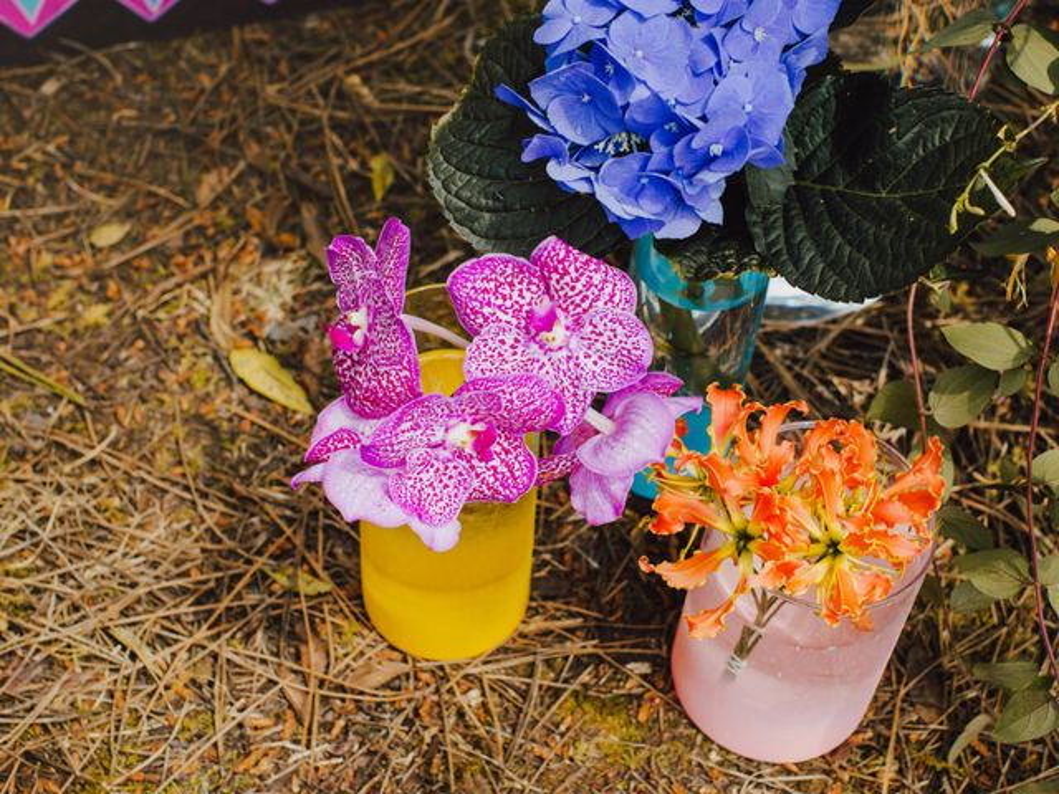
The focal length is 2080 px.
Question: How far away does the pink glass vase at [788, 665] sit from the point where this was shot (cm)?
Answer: 91.5cm

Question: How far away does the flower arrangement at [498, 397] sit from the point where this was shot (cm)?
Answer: 81.4cm

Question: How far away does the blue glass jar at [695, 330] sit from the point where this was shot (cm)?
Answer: 100.1cm

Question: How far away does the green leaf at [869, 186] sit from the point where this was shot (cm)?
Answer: 86.3cm

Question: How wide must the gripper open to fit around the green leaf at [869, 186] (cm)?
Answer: 10.0cm

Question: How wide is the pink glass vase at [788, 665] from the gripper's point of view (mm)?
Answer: 96mm

